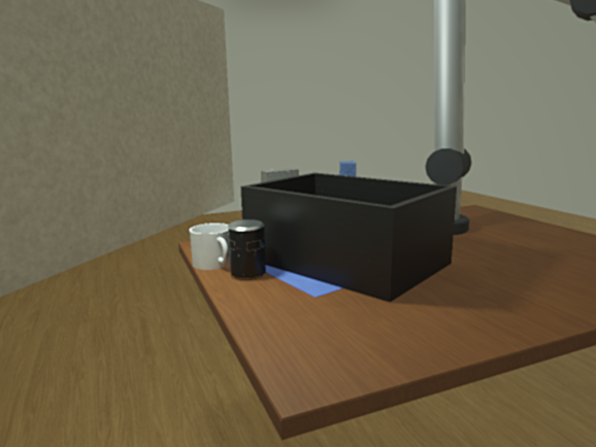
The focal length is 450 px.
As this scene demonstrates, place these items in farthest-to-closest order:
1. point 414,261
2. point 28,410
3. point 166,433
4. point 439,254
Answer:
point 28,410 > point 166,433 > point 439,254 > point 414,261

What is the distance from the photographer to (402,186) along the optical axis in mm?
1009

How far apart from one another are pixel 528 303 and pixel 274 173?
2.166 ft

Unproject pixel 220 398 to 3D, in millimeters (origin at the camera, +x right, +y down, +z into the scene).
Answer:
(-353, 792, 2026)

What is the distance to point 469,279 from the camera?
2.938 ft

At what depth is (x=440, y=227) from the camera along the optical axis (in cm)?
91.1

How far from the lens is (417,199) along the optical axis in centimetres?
82.0

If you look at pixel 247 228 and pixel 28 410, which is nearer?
pixel 247 228

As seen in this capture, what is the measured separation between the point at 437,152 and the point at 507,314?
0.54 metres

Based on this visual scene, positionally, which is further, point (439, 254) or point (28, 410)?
point (28, 410)

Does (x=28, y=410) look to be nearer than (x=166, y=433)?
No

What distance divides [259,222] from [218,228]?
162 mm

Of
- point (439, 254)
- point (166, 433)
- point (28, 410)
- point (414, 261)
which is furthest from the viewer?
point (28, 410)

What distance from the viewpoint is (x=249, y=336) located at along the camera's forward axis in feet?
2.25

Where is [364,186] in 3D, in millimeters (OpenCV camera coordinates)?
(158, -87, 1075)

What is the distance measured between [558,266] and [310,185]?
1.914ft

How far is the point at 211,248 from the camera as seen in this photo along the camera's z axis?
3.156ft

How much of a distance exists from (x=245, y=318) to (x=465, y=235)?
70.8 cm

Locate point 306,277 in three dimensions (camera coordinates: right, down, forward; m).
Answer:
(0.018, 0.110, 0.917)

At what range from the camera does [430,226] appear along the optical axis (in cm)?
87.3

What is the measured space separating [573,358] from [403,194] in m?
1.90

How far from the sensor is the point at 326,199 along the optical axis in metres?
0.84

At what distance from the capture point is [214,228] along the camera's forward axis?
3.409 feet
